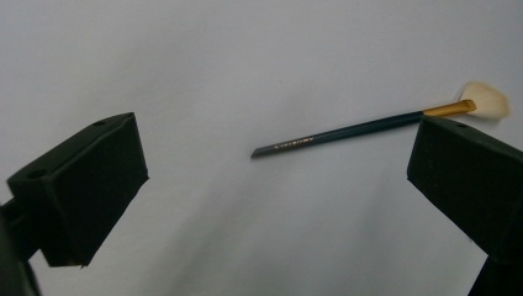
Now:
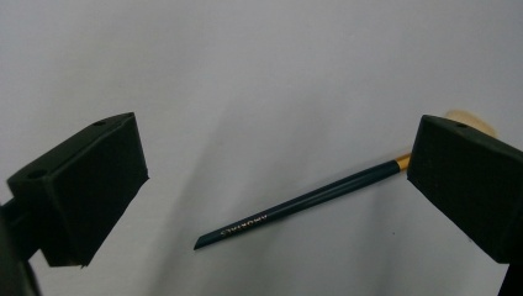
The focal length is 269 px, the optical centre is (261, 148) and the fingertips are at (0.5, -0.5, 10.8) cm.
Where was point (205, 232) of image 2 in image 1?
[261, 145]
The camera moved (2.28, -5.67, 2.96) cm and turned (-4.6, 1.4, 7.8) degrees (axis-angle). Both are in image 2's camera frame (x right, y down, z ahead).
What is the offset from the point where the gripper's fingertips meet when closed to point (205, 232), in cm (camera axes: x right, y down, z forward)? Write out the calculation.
Match in image 1: (261, 145)
Lens distortion: small
Corrected for the turn = (261, 145) rotated by (4.6, -1.4, -7.8) degrees = (253, 124)
Parallax in y = 124 - 232 = -108 px
Pixels from centre = 124 - 148 = -24 px
Depth = (focal length * move down - pixels from centre * move ahead) / parallax = (269 * (-5.67) - (-24) * 2.96) / (-108) = (-1525.23 - (-71.04)) / (-108) = -1454.19 / (-108) = 13.5 cm
Right of the camera = (x - centre x) * depth / focal length = (205 - 261) * 13.5 / 269 = -2.8 cm
Down from the camera = (y - centre y) * depth / focal length = (232 - 148) * 13.5 / 269 = 4.2 cm
Offset = (right, down, depth) - fingertips = (-2.8, 4.2, 13.5) - (0.5, -0.5, 10.8) = (-3.3, 4.7, 2.7) cm
If I closed now, would that point be between the fingertips? no
